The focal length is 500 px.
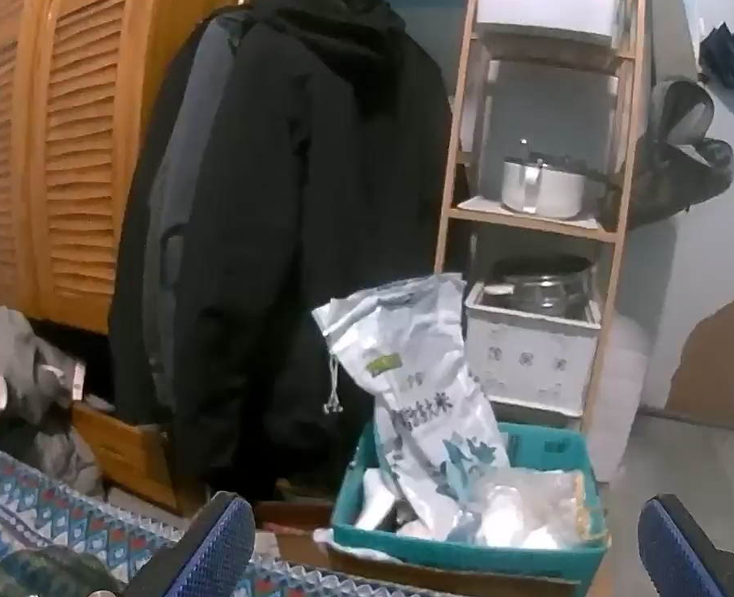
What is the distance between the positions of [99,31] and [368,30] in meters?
0.52

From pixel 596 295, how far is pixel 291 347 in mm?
541

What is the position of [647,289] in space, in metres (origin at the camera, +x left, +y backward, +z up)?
(-0.622, -0.994, 0.034)

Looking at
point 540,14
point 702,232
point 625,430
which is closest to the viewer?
point 540,14

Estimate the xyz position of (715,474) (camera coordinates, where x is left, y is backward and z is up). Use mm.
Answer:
(-1038, -1162, -508)

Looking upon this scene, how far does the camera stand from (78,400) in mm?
1070

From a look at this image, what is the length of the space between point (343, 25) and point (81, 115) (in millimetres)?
535

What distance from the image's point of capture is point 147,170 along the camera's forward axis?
2.467 ft

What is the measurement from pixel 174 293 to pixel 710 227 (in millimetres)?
1488

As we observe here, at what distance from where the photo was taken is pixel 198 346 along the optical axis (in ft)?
2.22

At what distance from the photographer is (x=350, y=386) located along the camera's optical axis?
680 millimetres

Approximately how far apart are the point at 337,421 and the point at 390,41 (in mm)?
622

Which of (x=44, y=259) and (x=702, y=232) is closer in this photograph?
(x=44, y=259)

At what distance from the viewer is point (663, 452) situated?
1.29 metres

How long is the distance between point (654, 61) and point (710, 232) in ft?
2.87

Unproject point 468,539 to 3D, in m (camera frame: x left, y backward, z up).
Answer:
(-0.124, -0.574, -0.305)

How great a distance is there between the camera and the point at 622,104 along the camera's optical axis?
889 millimetres

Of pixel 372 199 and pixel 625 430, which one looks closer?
pixel 372 199

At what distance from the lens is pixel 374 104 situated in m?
0.82

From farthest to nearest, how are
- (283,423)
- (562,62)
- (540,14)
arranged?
(562,62), (283,423), (540,14)

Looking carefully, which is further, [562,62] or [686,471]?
[686,471]

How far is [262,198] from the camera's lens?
0.67 metres

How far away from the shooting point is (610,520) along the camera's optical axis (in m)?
1.03
